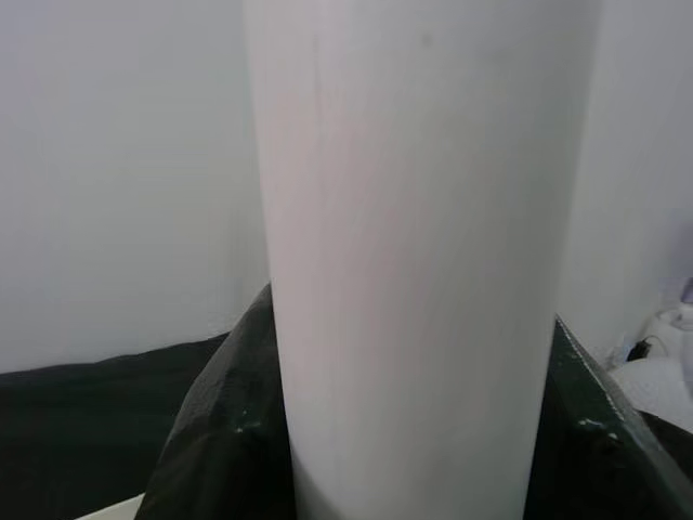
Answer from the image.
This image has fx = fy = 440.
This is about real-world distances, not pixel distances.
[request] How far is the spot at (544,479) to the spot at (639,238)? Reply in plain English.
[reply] Around 907 millimeters.
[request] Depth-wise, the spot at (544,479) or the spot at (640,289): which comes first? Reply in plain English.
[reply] The spot at (544,479), I think.
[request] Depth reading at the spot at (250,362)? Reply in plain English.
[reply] The camera is 64 millimeters from the spot at (250,362).
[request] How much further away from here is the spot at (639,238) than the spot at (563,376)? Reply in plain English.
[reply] Roughly 746 millimeters farther from the camera.
